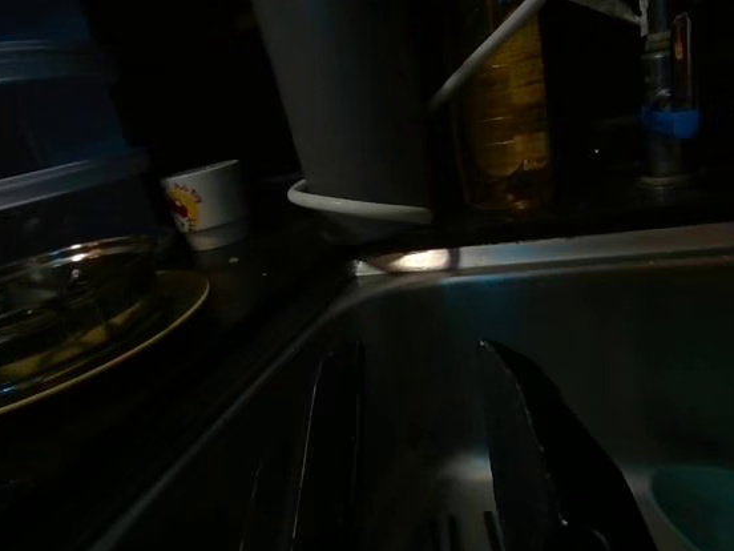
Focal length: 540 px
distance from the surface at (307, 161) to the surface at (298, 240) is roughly 86 mm
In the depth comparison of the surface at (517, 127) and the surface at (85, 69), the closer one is the surface at (517, 127).
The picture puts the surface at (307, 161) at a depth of 451 mm.
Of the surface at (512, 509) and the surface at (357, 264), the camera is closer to the surface at (512, 509).
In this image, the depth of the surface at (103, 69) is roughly 524 mm.
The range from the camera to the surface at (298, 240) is 509 mm.
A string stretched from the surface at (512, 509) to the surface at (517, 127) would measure 396 mm.
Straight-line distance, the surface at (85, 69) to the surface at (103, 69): 23 mm.
